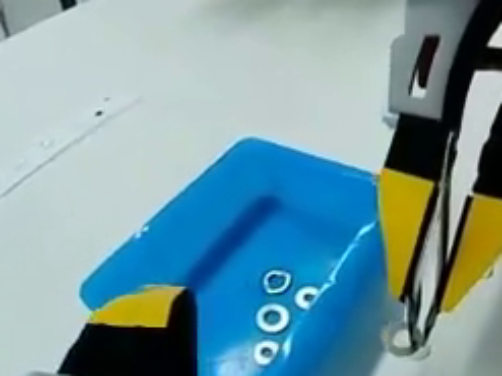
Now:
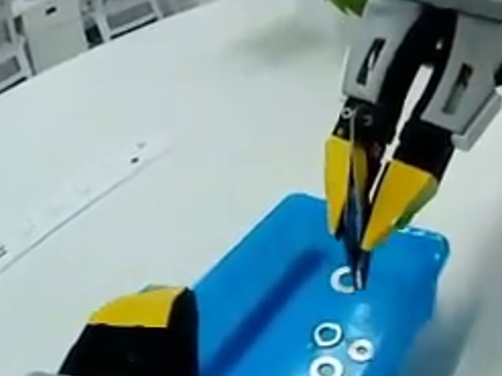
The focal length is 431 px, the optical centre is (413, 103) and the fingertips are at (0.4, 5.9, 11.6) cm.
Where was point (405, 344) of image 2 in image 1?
[353, 293]
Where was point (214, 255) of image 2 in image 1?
[162, 199]
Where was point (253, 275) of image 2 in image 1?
[201, 222]
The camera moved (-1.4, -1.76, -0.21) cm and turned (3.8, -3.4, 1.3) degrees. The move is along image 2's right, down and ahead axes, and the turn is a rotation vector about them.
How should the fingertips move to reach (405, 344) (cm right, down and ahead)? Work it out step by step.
Match in image 1: (353, 293)
Lens distortion: too large to triangulate
Estimated depth ≈ 21.9 cm
Right of the camera ≈ -0.5 cm
Down from the camera ≈ 13.8 cm
Offset = (right, down, depth) − fingertips = (-0.5, 13.8, 21.9) − (0.4, 5.9, 11.6) = (-0.9, 7.9, 10.3) cm
Between the fingers? no
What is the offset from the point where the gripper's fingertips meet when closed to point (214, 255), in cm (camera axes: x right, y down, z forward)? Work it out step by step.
Match in image 1: (162, 199)
Lens distortion: too large to triangulate
Estimated depth ≈ 30.4 cm
Right of the camera ≈ -16.0 cm
Down from the camera ≈ 12.2 cm
Offset = (right, down, depth) − fingertips = (-16.0, 12.2, 30.4) − (0.4, 5.9, 11.6) = (-16.4, 6.3, 18.8) cm
Between the fingers? no
